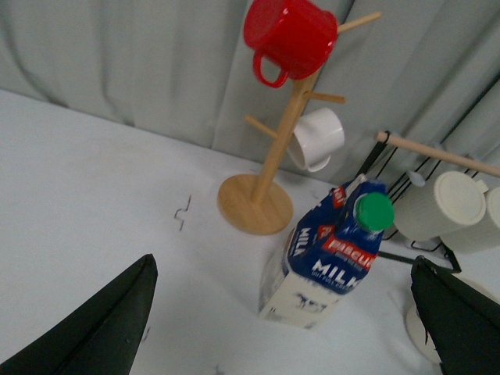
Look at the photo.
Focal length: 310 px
Input: Should the photographer's focus distance for the wooden mug tree at x=254, y=203 be set farther or nearer compared with that for the red mug at x=291, y=33?
Output: farther
Input: To get the cup at x=318, y=132 sharp after focusing on the red mug at x=291, y=33, would the focus have to move closer in?
Output: no
